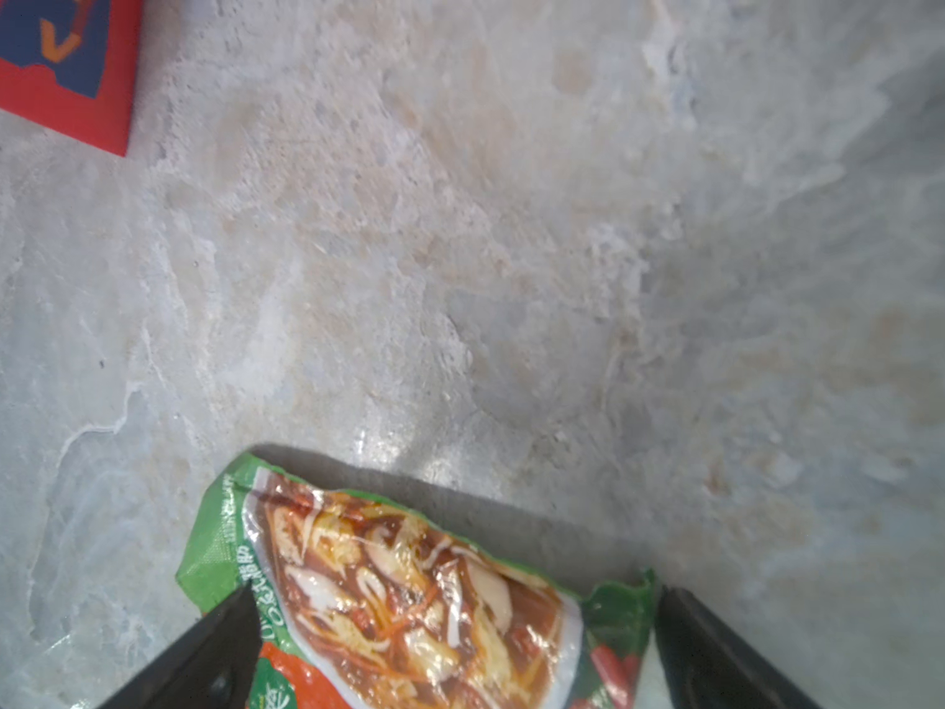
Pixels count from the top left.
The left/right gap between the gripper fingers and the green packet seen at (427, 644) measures 0.007 metres to the left.
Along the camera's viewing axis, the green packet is 0.103 metres out.
